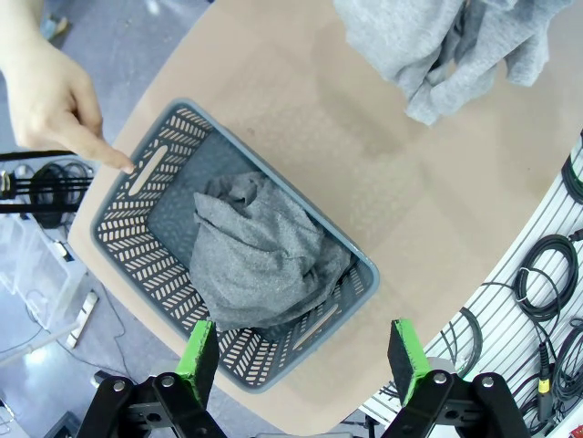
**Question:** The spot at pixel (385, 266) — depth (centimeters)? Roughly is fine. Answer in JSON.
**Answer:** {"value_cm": 45}

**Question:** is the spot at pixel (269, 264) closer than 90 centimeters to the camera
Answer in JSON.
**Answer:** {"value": true}

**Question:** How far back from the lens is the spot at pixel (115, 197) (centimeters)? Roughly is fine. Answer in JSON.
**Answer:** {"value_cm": 37}

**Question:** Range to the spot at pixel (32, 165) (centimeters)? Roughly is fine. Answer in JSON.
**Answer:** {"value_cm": 158}

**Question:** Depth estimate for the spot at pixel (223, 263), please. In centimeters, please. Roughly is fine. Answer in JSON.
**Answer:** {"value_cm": 40}

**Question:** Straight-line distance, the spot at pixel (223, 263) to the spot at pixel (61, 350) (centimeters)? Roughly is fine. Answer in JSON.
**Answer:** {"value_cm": 206}

